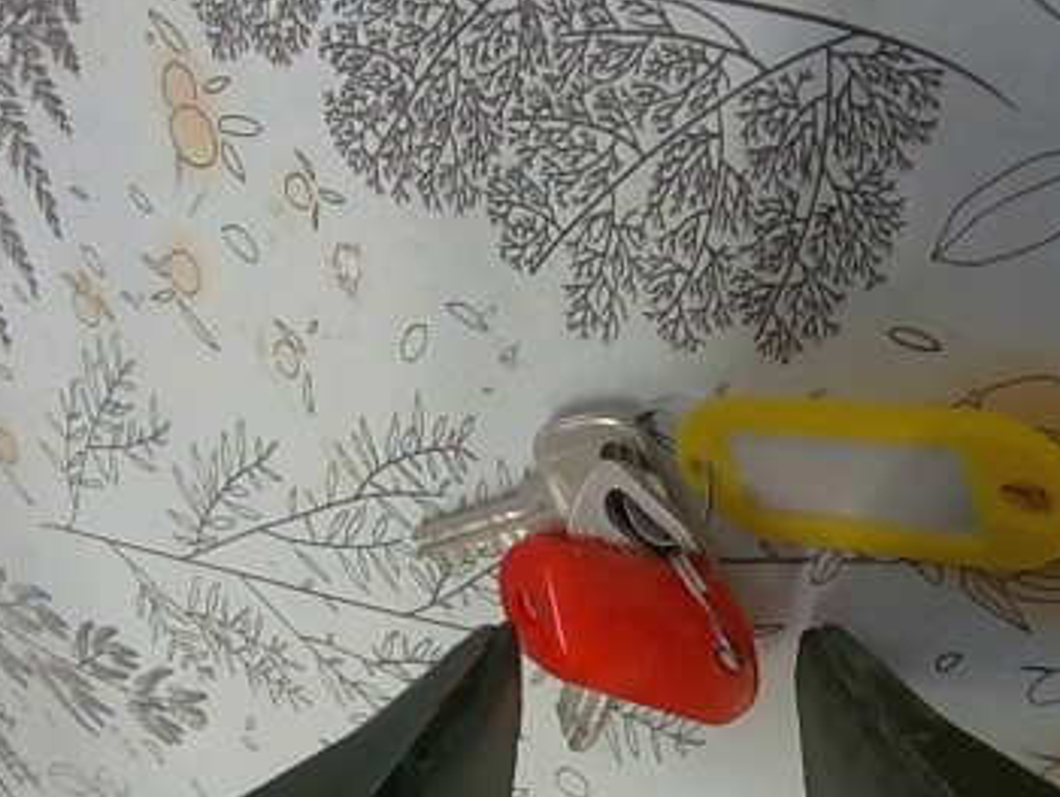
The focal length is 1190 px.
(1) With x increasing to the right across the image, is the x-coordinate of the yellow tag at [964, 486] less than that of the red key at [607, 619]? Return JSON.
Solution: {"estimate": "no"}
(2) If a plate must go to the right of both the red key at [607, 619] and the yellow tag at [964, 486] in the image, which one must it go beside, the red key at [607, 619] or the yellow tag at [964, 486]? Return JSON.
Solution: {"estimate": "the yellow tag"}
